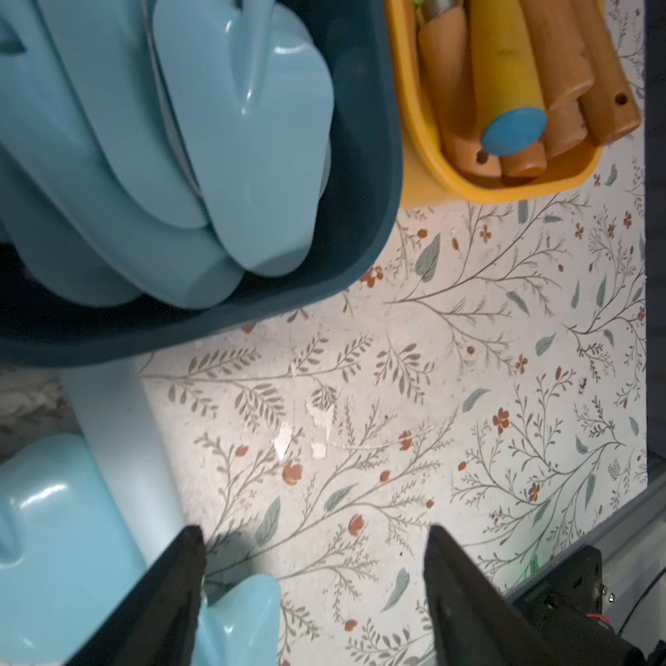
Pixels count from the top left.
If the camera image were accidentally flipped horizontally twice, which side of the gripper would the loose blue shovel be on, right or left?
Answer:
left
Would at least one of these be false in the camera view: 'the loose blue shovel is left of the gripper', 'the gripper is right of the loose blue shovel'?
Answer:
no
